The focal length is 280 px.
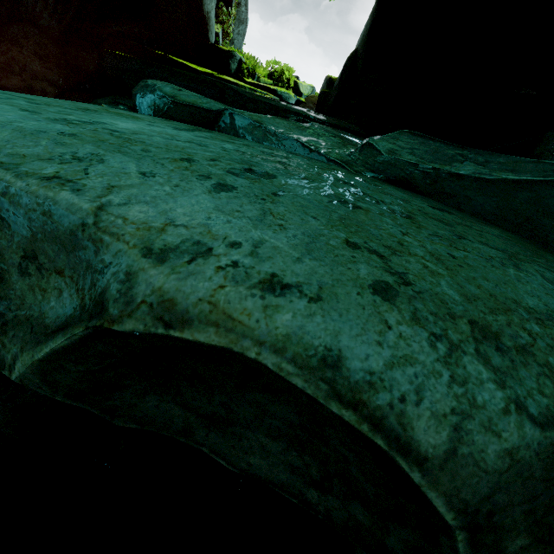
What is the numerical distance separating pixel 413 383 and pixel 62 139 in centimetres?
162

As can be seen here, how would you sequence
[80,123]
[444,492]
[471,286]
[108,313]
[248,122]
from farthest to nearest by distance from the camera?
1. [248,122]
2. [80,123]
3. [471,286]
4. [108,313]
5. [444,492]

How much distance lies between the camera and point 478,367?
702 mm

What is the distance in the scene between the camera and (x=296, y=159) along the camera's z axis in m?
2.23

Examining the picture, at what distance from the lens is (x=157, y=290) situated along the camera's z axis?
74 centimetres

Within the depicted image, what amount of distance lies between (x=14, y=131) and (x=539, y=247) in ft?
9.89

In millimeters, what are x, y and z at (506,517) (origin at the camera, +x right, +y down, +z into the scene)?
(527, 550, 635)

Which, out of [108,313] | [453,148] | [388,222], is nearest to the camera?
[108,313]

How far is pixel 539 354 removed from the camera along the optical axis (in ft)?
2.55

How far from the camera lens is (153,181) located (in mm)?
1052

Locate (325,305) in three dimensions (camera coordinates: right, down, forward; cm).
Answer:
(13, 8, 74)

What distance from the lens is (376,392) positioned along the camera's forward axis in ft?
2.10

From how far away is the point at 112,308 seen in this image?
763mm

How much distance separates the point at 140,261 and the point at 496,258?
133 cm

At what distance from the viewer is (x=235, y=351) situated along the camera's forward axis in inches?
27.9

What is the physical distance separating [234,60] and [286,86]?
4.07 meters

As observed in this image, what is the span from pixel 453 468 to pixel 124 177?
4.30 ft

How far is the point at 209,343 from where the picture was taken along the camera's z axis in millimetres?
700

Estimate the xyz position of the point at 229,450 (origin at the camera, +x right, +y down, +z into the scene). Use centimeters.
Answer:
(-19, 71, 113)

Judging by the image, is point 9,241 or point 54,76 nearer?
point 9,241

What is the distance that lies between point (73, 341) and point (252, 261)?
0.62m

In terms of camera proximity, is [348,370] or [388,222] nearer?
[348,370]

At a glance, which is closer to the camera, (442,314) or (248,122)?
(442,314)
